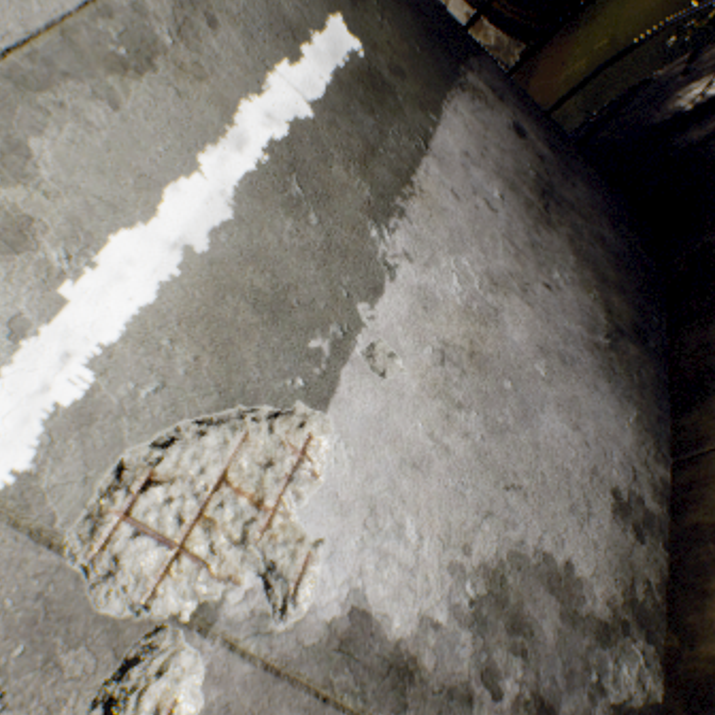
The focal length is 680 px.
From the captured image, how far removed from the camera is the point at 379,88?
2.32 meters

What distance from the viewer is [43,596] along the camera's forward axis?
1158 millimetres

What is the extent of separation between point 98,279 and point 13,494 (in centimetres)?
45

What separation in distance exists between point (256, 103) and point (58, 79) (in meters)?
0.53

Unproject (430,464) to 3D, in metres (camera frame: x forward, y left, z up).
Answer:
(1.75, -0.20, -0.28)

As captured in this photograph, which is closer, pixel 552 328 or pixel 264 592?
pixel 264 592

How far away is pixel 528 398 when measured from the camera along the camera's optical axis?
2.08 meters

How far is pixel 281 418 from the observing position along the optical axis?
5.09ft

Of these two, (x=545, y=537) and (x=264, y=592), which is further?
(x=545, y=537)

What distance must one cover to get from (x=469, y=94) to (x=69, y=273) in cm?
194

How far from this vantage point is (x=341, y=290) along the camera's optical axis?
1808mm

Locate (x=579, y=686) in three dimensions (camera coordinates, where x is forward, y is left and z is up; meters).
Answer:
(1.73, -0.58, -0.85)

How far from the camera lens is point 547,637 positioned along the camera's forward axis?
1737 millimetres

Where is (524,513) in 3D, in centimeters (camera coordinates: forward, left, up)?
(187, -47, -43)

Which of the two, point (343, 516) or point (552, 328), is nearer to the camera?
point (343, 516)

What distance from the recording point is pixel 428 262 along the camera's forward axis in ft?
6.77

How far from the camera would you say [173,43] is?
1.75m

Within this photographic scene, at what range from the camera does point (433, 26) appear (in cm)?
283

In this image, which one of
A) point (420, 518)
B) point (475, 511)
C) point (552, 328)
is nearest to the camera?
point (420, 518)

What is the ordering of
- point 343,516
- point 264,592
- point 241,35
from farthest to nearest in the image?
1. point 241,35
2. point 343,516
3. point 264,592

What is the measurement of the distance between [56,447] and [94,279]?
35cm

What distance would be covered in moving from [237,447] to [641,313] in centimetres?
201

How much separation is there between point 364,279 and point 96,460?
869 millimetres
